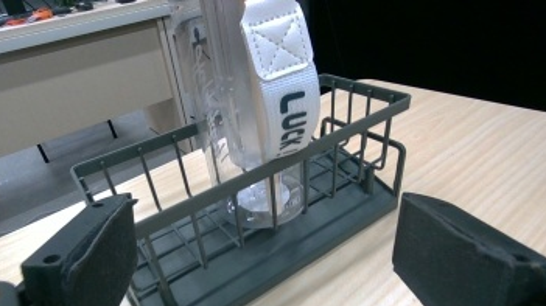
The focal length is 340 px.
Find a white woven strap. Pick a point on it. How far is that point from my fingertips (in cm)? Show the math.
Where the fingertips would meet: at (266, 209), depth: about 11.4 cm
White woven strap: at (273, 25), depth: about 13.7 cm
Ahead = object depth - fingertip depth = 13.7 - 11.4 = 2.3 cm
Right of the fingertips: about 0.5 cm
Down from the fingertips: about -7.3 cm
Distance = sqrt(ahead^2 + right^2 + down^2) = sqrt(2.3^2 + 0.5^2 + (-7.3)^2) = 7.7 cm
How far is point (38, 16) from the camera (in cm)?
129.8
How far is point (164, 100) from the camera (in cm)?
164.7
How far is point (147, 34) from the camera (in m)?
1.47
